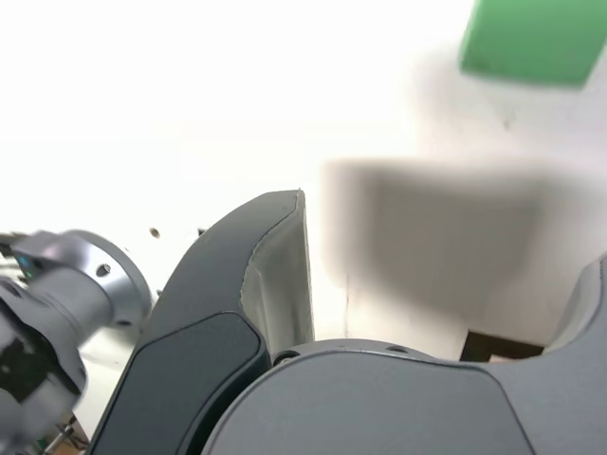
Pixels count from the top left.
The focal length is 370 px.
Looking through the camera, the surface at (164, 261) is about 298 mm away.
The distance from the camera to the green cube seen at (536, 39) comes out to 121 mm.
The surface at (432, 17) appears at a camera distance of 158 mm.
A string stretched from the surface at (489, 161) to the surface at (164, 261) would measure 241 mm.
